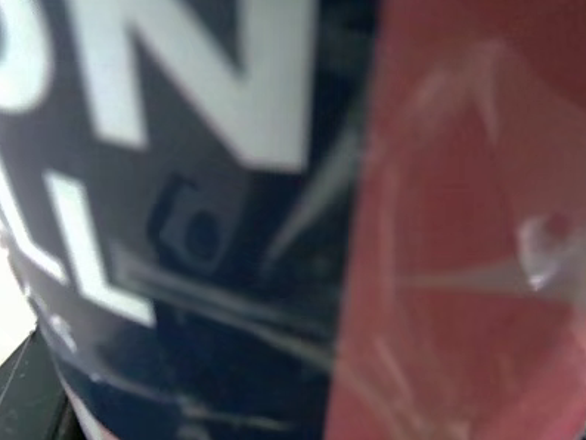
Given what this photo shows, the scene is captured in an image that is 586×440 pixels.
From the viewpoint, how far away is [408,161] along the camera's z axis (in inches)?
1.56

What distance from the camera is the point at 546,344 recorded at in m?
0.052

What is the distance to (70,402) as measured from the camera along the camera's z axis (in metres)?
0.063

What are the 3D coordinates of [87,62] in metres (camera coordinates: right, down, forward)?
(-0.014, -0.011, 0.038)

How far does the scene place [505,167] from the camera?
0.136ft

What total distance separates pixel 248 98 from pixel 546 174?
0.022 metres

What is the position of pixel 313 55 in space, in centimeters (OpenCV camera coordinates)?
(0.1, -1.0, 3.6)

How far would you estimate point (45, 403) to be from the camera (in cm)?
6.3

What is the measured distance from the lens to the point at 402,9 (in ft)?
0.115

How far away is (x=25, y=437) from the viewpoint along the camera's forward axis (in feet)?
0.196

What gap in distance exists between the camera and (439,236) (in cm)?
4.3

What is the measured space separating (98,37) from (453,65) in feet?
0.075

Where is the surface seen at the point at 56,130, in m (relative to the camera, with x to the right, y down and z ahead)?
(-0.017, -0.007, 0.042)

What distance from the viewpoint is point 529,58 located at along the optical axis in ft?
0.124
